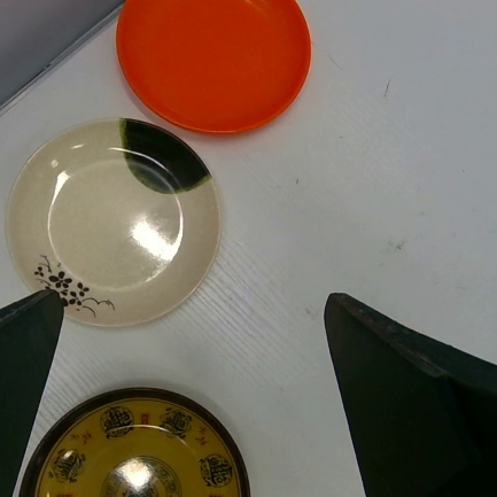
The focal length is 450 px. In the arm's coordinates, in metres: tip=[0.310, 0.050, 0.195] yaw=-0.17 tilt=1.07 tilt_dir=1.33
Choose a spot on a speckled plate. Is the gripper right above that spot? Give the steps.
Speckled plate: at (134, 453)
Going straight down, the gripper lands at: (170, 317)
Error right in the picture ≈ -0.022 m
Error up in the picture ≈ -0.093 m
Picture right, in the arm's axes = (cos(yaw), sin(yaw)) = (cos(-0.17), sin(-0.17)) = (0.986, -0.169)
Picture up, in the arm's axes = (-sin(yaw), cos(yaw)) = (0.169, 0.986)
Move = error right × picture right + error up × picture up = -0.022 × (0.986, -0.169) + (-0.093) × (0.169, 0.986) = (-0.037, -0.088) m
New position = tip + move = (0.310, 0.050) + (-0.037, -0.088) = (0.273, -0.038) m
Distance to move = √((-0.037)² + (-0.088)²) = 0.095 m
Lined up (within 0.02 m)? 0.095 ≥ 0.02, so no
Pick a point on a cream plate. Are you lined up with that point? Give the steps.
Cream plate: at (114, 216)
Going straight down, the gripper lands at: (170, 317)
Error right in the picture ≈ -0.043 m
Error up in the picture ≈ 0.073 m
Picture right, in the arm's axes = (cos(yaw), sin(yaw)) = (cos(-0.17), sin(-0.17)) = (0.986, -0.169)
Picture up, in the arm's axes = (-sin(yaw), cos(yaw)) = (0.169, 0.986)
Move = error right × picture right + error up × picture up = -0.043 × (0.986, -0.169) + 0.073 × (0.169, 0.986) = (-0.030, 0.079) m
New position = tip + move = (0.310, 0.050) + (-0.030, 0.079) = (0.280, 0.129) m
Distance to move = √((-0.030)² + 0.079²) = 0.085 m
Lined up (within 0.02 m)? 0.085 ≥ 0.02, so no
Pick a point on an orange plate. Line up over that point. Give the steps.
Orange plate: at (216, 46)
Going straight down, the gripper lands at: (170, 317)
Error right in the picture ≈ 0.030 m
Error up in the picture ≈ 0.213 m
Picture right, in the arm's axes = (cos(yaw), sin(yaw)) = (cos(-0.17), sin(-0.17)) = (0.986, -0.169)
Picture up, in the arm's axes = (-sin(yaw), cos(yaw)) = (0.169, 0.986)
Move = error right × picture right + error up × picture up = 0.030 × (0.986, -0.169) + 0.213 × (0.169, 0.986) = (0.066, 0.205) m
New position = tip + move = (0.310, 0.050) + (0.066, 0.205) = (0.376, 0.255) m
Distance to move = √(0.066² + 0.205²) = 0.215 m
Lined up to begin with (within 0.02 m)? 0.215 ≥ 0.02, so no
